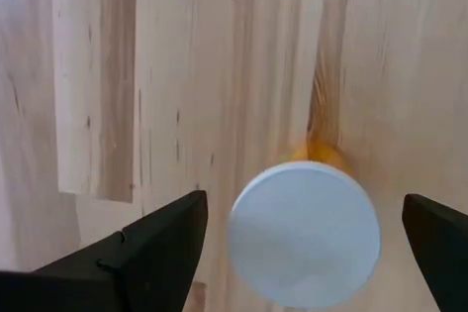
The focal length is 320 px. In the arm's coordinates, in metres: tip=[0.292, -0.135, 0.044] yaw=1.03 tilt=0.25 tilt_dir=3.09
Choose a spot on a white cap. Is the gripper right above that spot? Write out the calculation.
White cap: at (303, 233)
Where the gripper would land: (311, 210)
Error right in the picture ≈ -0.001 m
Error up in the picture ≈ -0.002 m
Picture right, in the arm's axes = (cos(yaw), sin(yaw)) = (cos(1.03), sin(1.03)) = (0.515, 0.857)
Picture up, in the arm's axes = (-sin(yaw), cos(yaw)) = (-0.857, 0.515)
Move = error right × picture right + error up × picture up = -0.001 × (0.515, 0.857) + (-0.002) × (-0.857, 0.515) = (0.001, -0.002) m
Goal = tip + move = (0.292, -0.135) + (0.001, -0.002) = (0.293, -0.137) m
Distance to move = √(0.001² + (-0.002)²) = 0.002 m
Lined up (within 0.02 m)? 0.002 < 0.02, so yes
